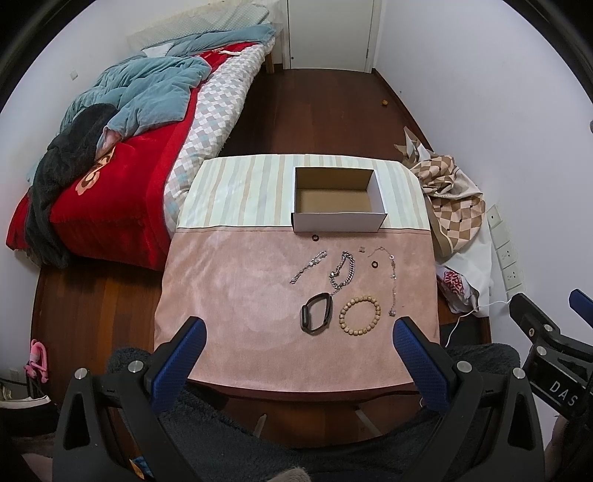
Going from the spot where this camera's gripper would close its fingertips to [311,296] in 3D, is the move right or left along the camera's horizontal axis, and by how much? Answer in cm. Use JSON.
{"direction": "right", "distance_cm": 2.5}

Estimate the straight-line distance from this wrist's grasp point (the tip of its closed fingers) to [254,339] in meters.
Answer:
0.282

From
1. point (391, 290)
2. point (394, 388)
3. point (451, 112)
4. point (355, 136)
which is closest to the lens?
point (394, 388)

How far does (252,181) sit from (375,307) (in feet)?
1.299

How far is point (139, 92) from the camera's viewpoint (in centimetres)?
62.6

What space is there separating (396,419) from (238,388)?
27.25 inches

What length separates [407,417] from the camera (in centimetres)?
63.0

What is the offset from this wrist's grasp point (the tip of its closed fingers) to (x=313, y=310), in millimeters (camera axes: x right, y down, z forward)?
(27, 70, 267)

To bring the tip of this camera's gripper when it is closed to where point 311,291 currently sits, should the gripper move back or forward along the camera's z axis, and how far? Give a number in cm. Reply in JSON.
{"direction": "forward", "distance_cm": 28.1}

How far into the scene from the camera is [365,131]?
1.287 metres

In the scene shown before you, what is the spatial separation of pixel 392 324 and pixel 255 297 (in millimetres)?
260

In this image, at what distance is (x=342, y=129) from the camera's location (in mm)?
1290

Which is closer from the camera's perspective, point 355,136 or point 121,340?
point 121,340

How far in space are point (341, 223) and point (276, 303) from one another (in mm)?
195

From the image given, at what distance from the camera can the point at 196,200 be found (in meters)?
0.502

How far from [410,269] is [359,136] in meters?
1.134

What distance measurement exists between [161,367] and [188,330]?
0.027 meters

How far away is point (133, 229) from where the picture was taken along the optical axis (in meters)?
0.520

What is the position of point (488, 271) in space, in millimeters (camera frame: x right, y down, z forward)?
(744, 77, 655)

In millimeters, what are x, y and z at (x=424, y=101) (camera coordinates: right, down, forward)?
(822, -977, 1065)

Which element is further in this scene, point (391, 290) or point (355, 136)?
point (355, 136)

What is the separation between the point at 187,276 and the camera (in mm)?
423

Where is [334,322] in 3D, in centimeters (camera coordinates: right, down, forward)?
(6.4, 12.6, 38.6)

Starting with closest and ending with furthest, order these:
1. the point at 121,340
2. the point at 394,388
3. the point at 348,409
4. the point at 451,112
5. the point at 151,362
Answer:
the point at 151,362, the point at 394,388, the point at 348,409, the point at 121,340, the point at 451,112

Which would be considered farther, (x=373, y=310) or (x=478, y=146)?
(x=478, y=146)

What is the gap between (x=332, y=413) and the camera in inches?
26.13

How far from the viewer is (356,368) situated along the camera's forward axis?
348mm
